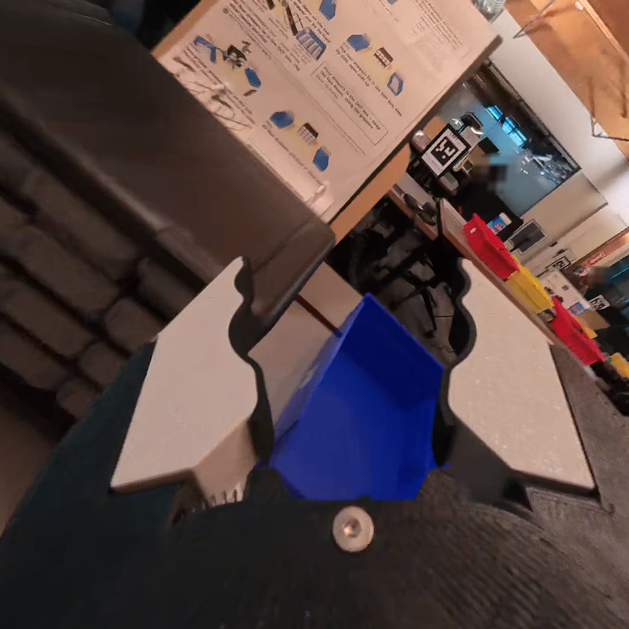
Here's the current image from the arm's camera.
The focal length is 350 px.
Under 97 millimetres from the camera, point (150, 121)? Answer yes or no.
No
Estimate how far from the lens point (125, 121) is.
202 millimetres
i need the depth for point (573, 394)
70 millimetres
